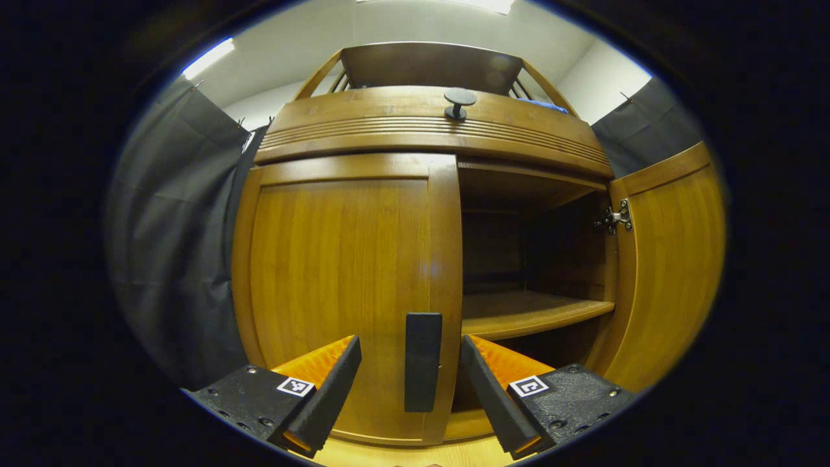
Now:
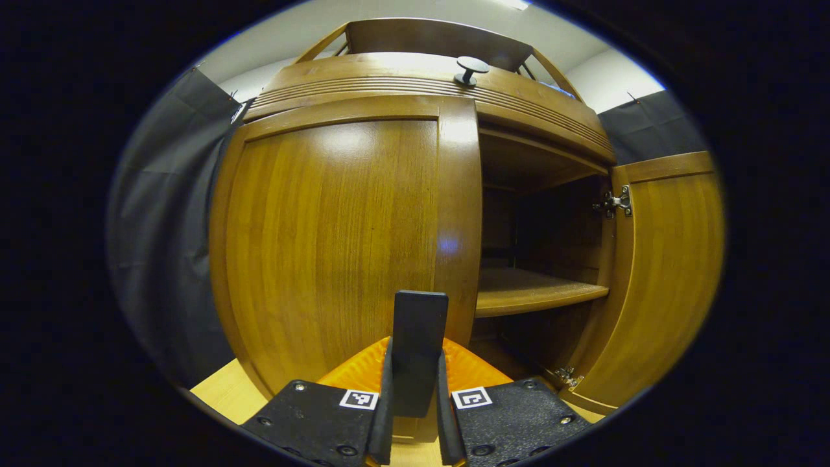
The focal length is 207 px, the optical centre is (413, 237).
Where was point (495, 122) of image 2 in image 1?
[486, 156]
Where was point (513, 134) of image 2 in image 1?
[504, 165]
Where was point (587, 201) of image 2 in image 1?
[588, 219]
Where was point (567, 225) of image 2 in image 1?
[572, 244]
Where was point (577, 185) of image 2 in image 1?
[578, 203]
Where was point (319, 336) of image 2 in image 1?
hidden
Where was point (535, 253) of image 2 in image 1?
[544, 275]
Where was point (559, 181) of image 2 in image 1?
[559, 202]
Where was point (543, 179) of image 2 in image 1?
[544, 202]
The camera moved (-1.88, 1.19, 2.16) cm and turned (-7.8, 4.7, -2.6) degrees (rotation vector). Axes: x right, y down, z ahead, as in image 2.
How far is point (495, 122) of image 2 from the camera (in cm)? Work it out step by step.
Match in image 1: (486, 156)
Lens distortion: too large to triangulate
Depth: about 19.6 cm
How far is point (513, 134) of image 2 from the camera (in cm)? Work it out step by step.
Match in image 1: (504, 165)
Lens distortion: too large to triangulate
Depth: about 20.4 cm
